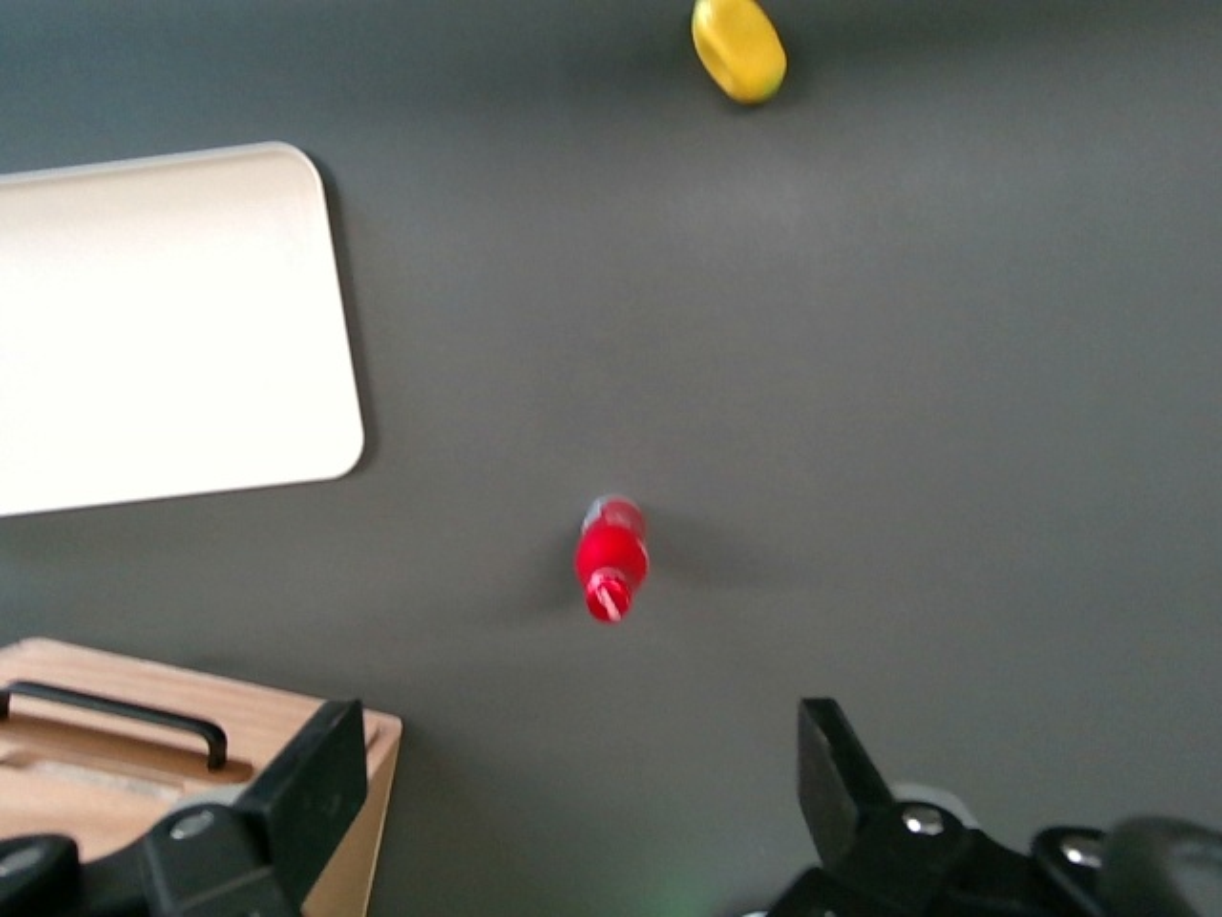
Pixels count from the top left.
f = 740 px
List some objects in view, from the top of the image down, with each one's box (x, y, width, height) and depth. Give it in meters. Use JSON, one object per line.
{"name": "yellow mango", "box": [691, 0, 96, 103], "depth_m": 0.536}
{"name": "white tray", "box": [0, 143, 363, 373], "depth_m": 0.596}
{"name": "red bottle", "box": [575, 495, 74, 128], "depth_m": 0.503}
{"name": "wooden box", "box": [0, 640, 401, 277], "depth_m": 0.463}

